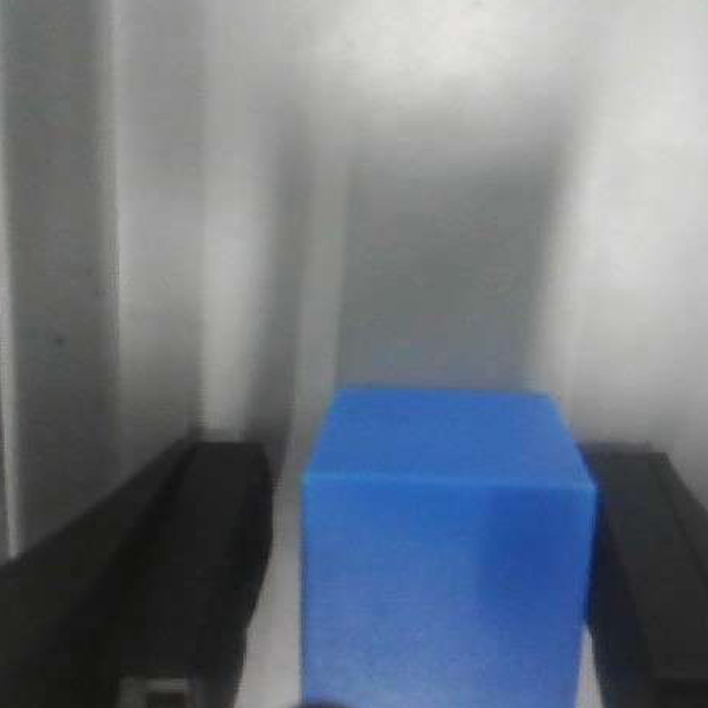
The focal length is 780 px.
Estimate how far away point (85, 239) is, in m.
0.12
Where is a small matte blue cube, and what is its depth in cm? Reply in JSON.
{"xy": [451, 498], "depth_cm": 9.3}
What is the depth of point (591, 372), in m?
0.12
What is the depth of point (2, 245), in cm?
10.6
